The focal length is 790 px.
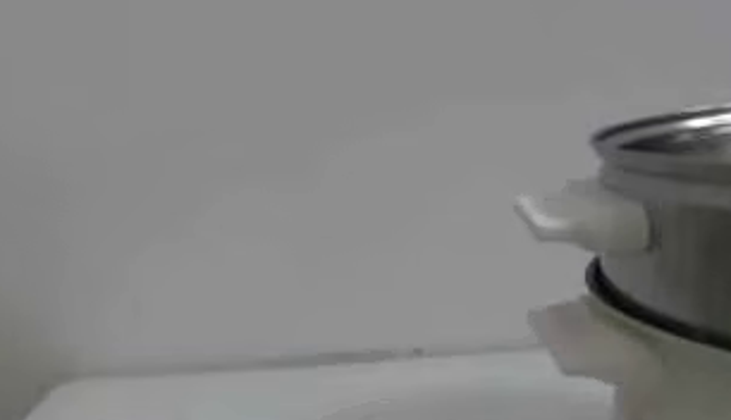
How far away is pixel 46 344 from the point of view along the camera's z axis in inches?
29.60

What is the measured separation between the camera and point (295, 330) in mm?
752

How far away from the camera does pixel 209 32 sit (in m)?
0.71

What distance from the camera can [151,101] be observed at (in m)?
0.72

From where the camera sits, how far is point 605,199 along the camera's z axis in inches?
14.46

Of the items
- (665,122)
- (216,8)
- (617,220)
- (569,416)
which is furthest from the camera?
(216,8)

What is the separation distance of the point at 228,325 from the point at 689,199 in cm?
51.0

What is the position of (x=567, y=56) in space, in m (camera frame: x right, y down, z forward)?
(0.168, -0.130, 0.718)

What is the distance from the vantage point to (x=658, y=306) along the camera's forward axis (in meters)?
0.35

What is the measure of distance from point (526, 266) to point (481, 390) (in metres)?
0.13

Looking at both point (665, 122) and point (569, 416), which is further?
point (569, 416)

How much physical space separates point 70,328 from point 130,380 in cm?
8.5

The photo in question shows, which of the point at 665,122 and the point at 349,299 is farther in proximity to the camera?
the point at 349,299

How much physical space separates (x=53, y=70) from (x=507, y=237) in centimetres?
44.6

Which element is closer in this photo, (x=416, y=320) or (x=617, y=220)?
(x=617, y=220)

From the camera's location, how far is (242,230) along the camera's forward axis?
737mm

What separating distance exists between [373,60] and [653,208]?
0.41m

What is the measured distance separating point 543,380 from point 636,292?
0.33 metres

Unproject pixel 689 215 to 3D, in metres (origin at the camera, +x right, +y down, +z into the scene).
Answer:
(0.122, 0.003, 0.326)

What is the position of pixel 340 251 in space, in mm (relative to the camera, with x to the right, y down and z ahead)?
(-26, 39, 741)

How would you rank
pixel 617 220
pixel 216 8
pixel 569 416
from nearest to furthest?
pixel 617 220 → pixel 569 416 → pixel 216 8

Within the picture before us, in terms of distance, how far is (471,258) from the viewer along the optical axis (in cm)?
74.3

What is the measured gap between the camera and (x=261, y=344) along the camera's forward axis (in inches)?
29.64
